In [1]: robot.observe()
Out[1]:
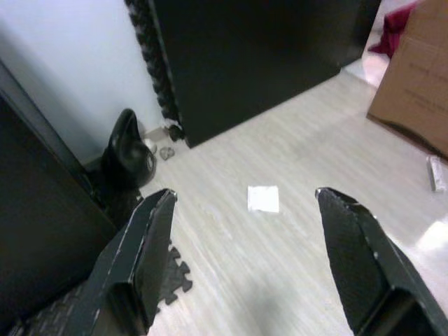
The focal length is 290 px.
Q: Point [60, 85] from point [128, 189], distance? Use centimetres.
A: 37.0
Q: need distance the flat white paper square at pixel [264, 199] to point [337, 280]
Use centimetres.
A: 83.6
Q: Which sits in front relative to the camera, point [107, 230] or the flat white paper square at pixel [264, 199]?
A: point [107, 230]
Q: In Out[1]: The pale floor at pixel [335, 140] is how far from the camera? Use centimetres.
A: 104.5
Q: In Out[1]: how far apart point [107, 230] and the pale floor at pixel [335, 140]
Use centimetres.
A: 81.4
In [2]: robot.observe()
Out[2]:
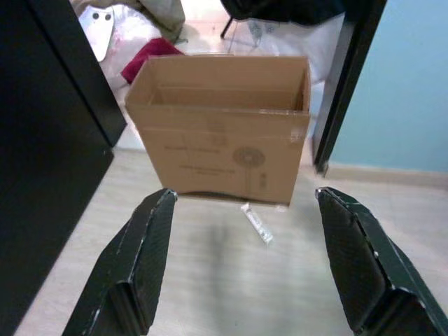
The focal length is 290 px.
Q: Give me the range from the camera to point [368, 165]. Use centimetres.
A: 88.7
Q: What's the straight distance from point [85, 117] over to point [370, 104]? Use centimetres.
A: 82.3
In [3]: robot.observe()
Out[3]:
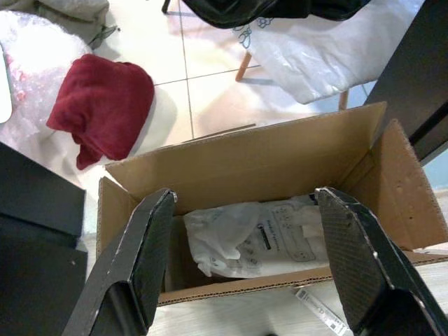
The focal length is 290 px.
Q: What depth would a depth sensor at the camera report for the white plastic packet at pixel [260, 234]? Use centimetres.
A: 59.7
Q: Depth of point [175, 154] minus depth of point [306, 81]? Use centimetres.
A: -27.4
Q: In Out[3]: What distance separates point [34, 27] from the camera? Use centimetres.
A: 78.3
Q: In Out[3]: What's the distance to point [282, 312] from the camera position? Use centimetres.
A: 63.7
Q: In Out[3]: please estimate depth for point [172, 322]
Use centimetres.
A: 65.0
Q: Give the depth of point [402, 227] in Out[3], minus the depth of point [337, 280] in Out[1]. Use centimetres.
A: 30.6
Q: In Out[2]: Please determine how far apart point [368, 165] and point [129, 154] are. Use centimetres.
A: 82.7
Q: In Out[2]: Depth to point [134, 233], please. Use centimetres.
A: 7.9
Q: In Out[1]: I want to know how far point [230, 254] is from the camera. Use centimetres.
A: 82.0
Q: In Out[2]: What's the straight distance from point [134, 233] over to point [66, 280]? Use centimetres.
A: 89.5
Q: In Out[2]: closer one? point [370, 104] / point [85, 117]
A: point [370, 104]
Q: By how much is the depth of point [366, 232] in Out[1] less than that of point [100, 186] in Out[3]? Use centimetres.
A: 29.5
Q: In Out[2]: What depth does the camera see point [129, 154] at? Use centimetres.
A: 107.1
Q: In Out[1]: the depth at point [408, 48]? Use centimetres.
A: 85.0
